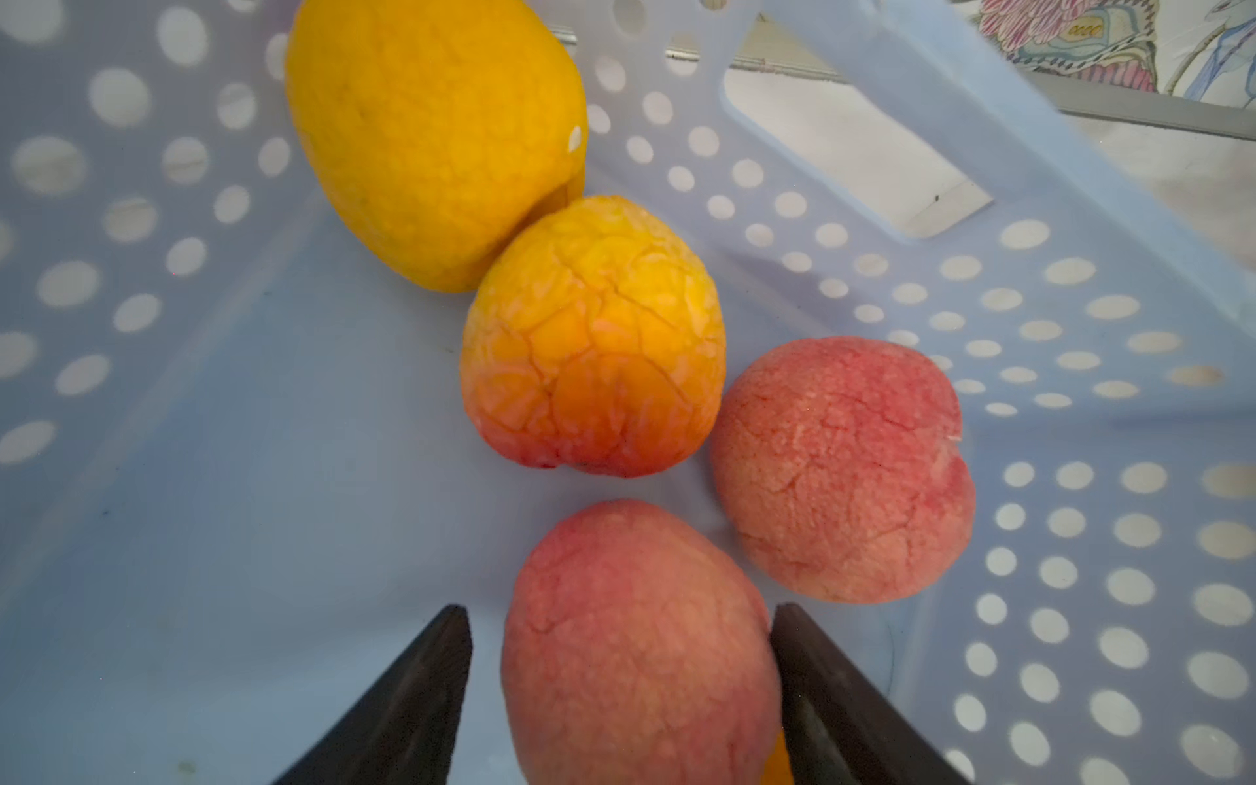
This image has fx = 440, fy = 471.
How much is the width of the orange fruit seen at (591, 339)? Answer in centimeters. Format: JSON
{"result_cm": 5.4}

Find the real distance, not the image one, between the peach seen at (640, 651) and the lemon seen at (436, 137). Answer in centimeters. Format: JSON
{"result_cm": 9.2}

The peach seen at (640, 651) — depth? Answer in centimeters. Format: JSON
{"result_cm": 7.8}

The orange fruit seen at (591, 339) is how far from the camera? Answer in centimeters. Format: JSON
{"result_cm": 8.0}

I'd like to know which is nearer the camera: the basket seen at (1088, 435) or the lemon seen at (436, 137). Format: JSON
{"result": "lemon"}

